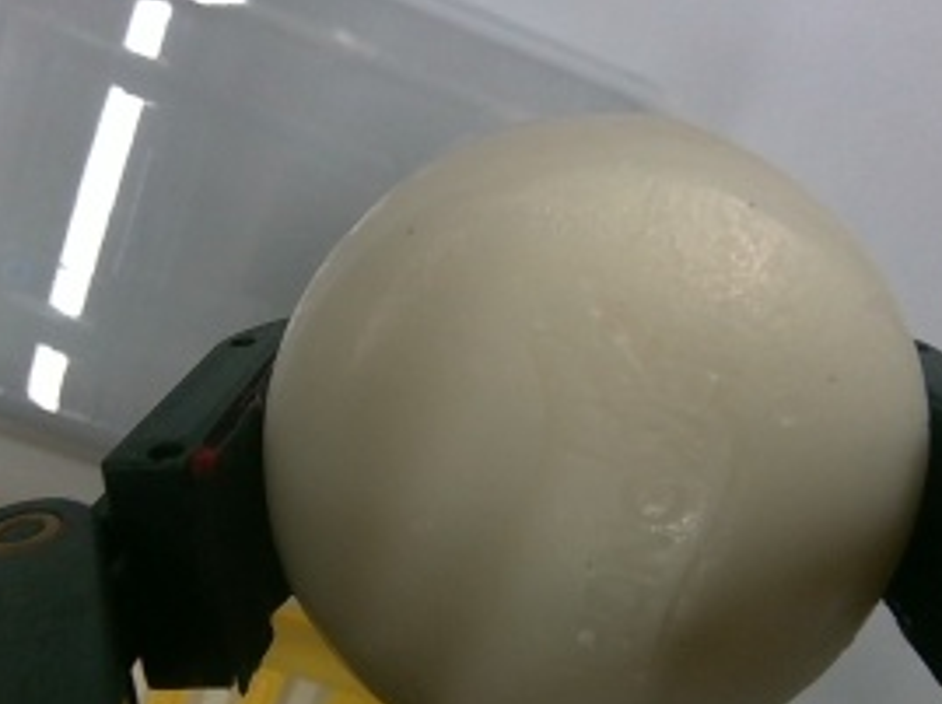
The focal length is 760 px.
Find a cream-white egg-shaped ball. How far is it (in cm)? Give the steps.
Pixel: (597, 443)
Edges: (361, 676), (824, 213)
Size in pixels = √((824 − 361)² + (676 − 213)²) = 655 px
Real size ≈ 6.6 cm
Distance from the camera = focal length × real size / size in pixels = 760 × 6.6 / 655 = 7.7 cm
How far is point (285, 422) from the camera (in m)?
0.076
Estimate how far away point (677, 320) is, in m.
0.068
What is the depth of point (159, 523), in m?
0.069
